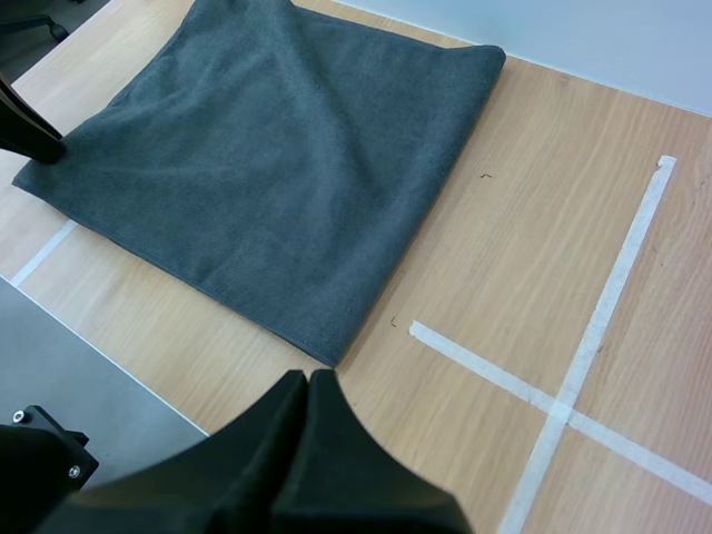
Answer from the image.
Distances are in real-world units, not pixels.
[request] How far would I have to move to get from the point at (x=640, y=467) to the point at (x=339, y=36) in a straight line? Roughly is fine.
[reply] 47 centimetres.
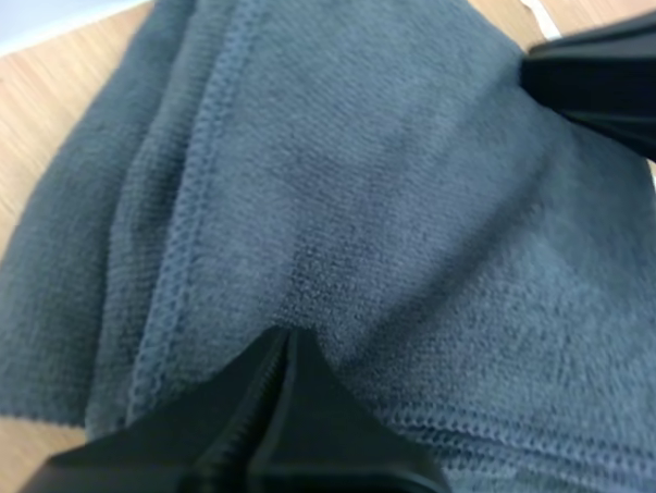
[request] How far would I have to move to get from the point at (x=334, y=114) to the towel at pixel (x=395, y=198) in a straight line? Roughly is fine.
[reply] 4 centimetres.
